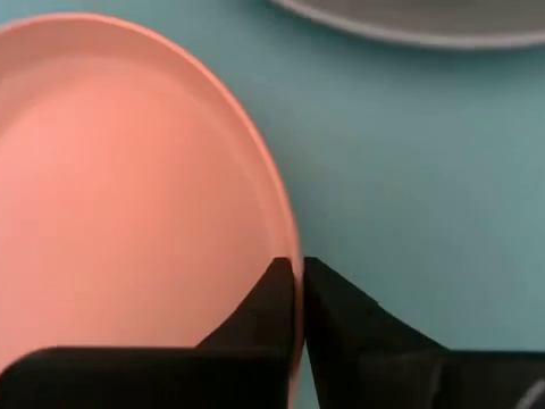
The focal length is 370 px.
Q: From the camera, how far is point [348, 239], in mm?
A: 131mm
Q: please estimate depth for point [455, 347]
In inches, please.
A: 4.9in
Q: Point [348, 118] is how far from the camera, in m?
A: 0.135m
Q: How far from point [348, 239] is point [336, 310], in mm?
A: 61mm
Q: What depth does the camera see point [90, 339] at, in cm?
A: 13.1cm
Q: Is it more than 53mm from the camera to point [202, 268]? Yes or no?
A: Yes
